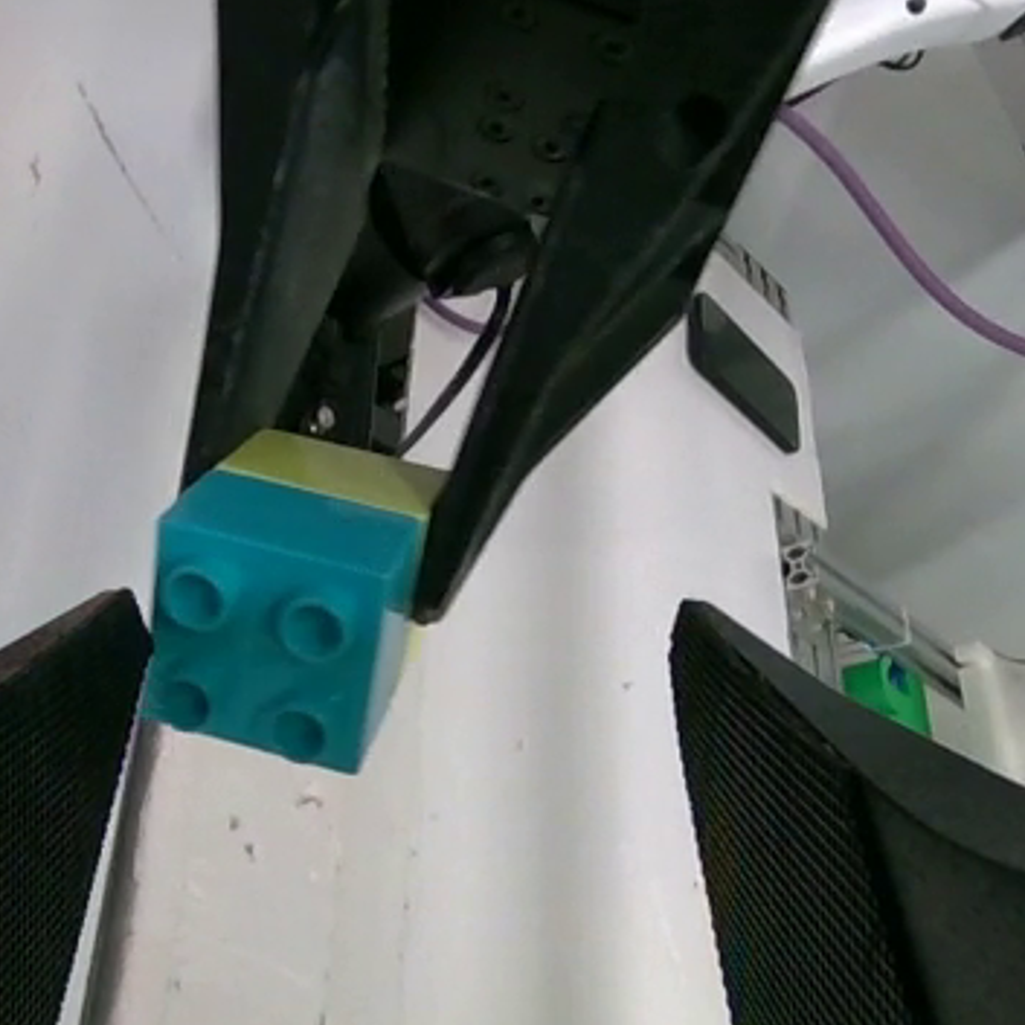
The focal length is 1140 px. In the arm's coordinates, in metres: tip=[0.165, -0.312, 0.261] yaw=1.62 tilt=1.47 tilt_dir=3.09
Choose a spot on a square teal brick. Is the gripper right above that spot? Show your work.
Square teal brick: at (286, 579)
Going straight down, the gripper lands at: (401, 618)
Error right in the picture ≈ -0.017 m
Error up in the picture ≈ 0.001 m
Picture right, in the arm's axes = (cos(yaw), sin(yaw)) = (cos(1.62), sin(1.62)) = (-0.049, 0.999)
Picture up, in the arm's axes = (-sin(yaw), cos(yaw)) = (-0.999, -0.049)
Move = error right · picture right + error up · picture up = -0.017 · (-0.049, 0.999) + 0.001 · (-0.999, -0.049) = (0.000, -0.017) m
Target = tip + move = (0.165, -0.312) + (0.000, -0.017) = (0.165, -0.329) m
Distance to move = √(0.000² + (-0.017)²) = 0.017 m
Lined up (within 0.02 m)? 0.017 < 0.02, so yes
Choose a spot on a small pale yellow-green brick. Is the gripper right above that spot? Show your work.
Small pale yellow-green brick: at (286, 460)
Going straight down, the gripper lands at: (401, 618)
Error right in the picture ≈ -0.012 m
Error up in the picture ≈ 0.026 m
Picture right, in the arm's axes = (cos(yaw), sin(yaw)) = (cos(1.62), sin(1.62)) = (-0.049, 0.999)
Picture up, in the arm's axes = (-sin(yaw), cos(yaw)) = (-0.999, -0.049)
Move = error right · picture right + error up · picture up = -0.012 · (-0.049, 0.999) + 0.026 · (-0.999, -0.049) = (-0.025, -0.013) m
Target = tip + move = (0.165, -0.312) + (-0.025, -0.013) = (0.140, -0.325) m
Distance to move = √((-0.025)² + (-0.013)²) = 0.028 m
Lined up (within 0.02 m)? 0.028 ≥ 0.02, so no
